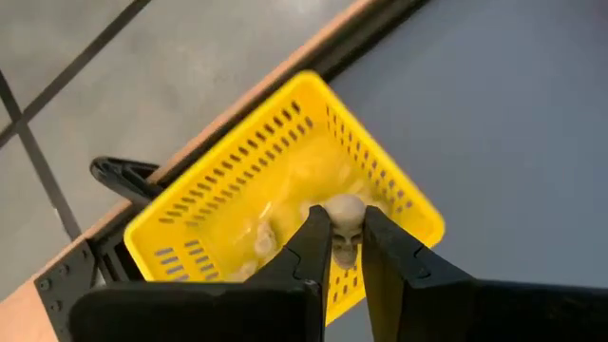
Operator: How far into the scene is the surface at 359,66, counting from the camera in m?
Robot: 0.219
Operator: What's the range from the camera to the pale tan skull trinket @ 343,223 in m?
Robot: 0.101
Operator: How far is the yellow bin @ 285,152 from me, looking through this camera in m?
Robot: 0.217
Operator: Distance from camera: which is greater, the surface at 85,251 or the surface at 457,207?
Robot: surface at 85,251
